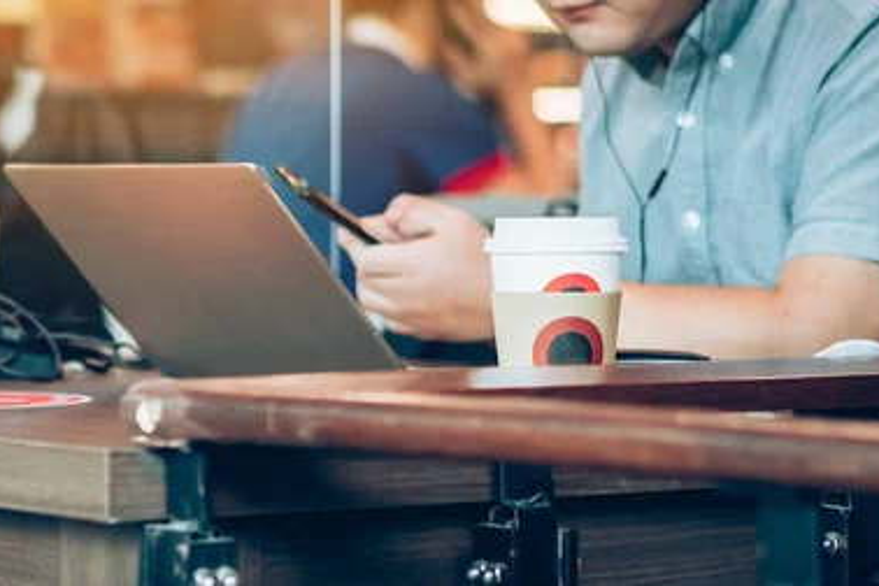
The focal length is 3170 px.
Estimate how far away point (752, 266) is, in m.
2.684
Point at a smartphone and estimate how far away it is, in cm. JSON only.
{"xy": [326, 205], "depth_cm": 229.3}
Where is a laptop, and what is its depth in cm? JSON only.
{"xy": [205, 270], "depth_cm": 217.2}
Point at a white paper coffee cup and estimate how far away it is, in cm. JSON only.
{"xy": [556, 254], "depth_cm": 196.7}
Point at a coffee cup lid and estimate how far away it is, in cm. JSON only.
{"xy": [556, 236], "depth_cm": 197.0}
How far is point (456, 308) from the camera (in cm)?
242.7
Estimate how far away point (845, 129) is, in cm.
253.7
